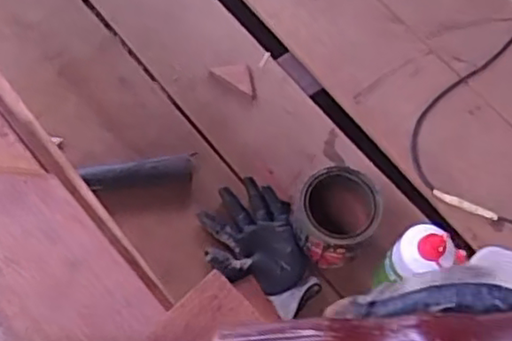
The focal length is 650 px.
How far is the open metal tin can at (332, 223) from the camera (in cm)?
91.5
